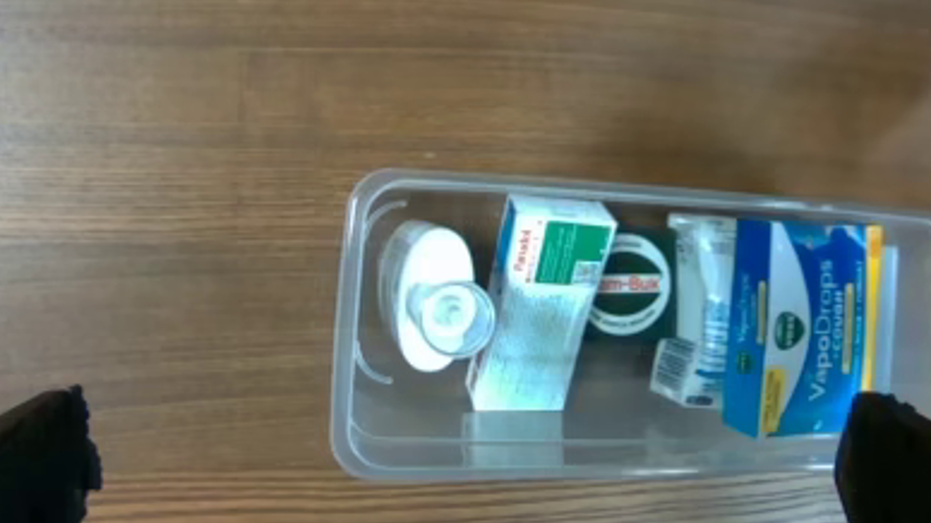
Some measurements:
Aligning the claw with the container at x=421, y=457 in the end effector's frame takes 2.8 cm to the left and 26.7 cm down.
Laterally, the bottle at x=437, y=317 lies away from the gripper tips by 1.5 cm to the left.
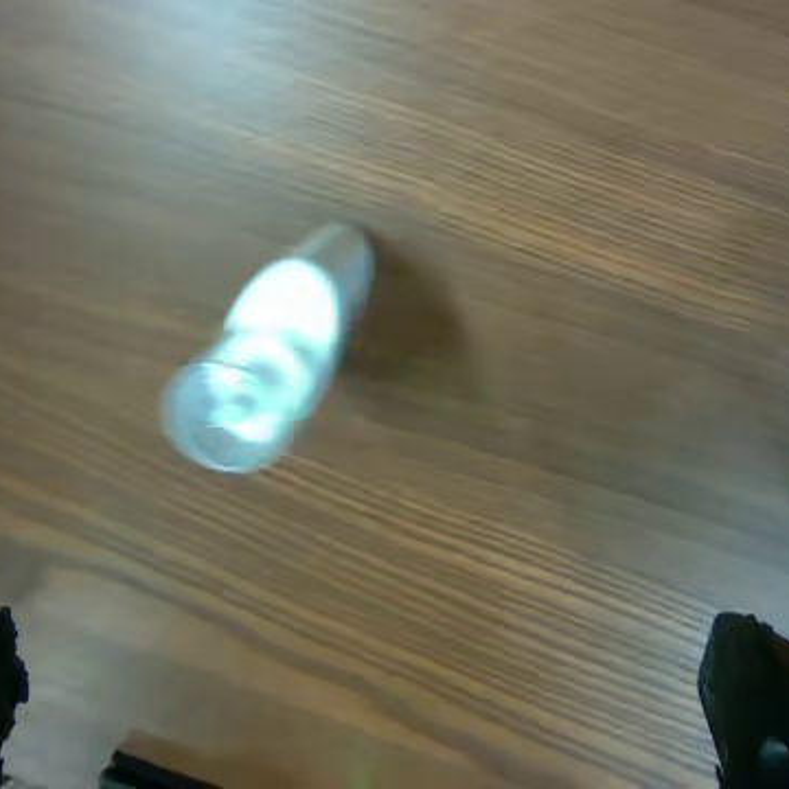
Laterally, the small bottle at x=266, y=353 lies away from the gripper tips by 2.7 cm to the left.
